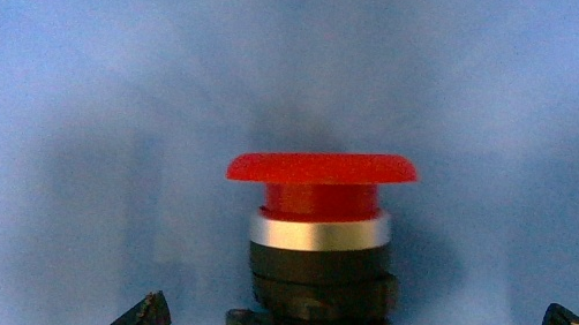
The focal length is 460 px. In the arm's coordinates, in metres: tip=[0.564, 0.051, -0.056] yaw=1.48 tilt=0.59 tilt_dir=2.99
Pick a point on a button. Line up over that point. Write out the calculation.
Button: pixel (321, 301)
Going straight down, the gripper lands at: (345, 299)
Offset right in the image ≈ -0.006 m
Offset up in the image ≈ 0.001 m
Image right, in the arm's axes = (cos(yaw), sin(yaw)) = (cos(1.48), sin(1.48)) = (0.091, 0.996)
Image up, in the arm's axes = (-sin(yaw), cos(yaw)) = (-0.996, 0.091)
Move = offset right * image right + offset up * image up = -0.006 * (0.091, 0.996) + 0.001 * (-0.996, 0.091) = (-0.002, -0.006) m
Target = tip + move = (0.564, 0.051) + (-0.002, -0.006) = (0.562, 0.045) m
Distance to move = sqrt((-0.002)^2 + (-0.006)^2) = 0.006 m
Lined up before the move (within 0.02 m)? 0.006 < 0.02, so yes
